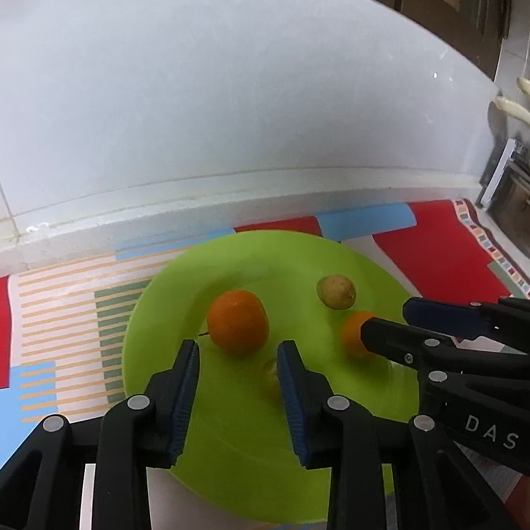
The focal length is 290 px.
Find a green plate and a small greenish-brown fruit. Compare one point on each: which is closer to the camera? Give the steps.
Green plate: at (240, 462), depth ≈ 12.8 cm
Small greenish-brown fruit: at (337, 291), depth ≈ 20.3 cm
Comparison: 12.8 < 20.3
Closer to the camera: green plate
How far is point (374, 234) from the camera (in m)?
0.294
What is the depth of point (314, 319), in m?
0.206
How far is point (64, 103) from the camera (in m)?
0.145
